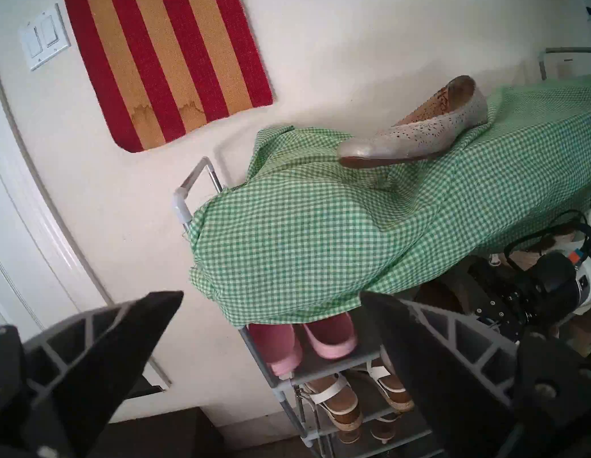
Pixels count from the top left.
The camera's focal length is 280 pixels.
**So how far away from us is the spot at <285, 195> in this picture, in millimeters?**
around 300 mm

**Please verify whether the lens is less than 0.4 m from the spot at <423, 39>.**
no

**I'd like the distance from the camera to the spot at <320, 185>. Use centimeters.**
around 30.3 cm

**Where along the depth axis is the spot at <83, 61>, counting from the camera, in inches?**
around 17.8 in

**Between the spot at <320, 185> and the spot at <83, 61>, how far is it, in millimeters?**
around 557 mm

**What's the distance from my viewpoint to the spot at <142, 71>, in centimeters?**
around 49.4 cm

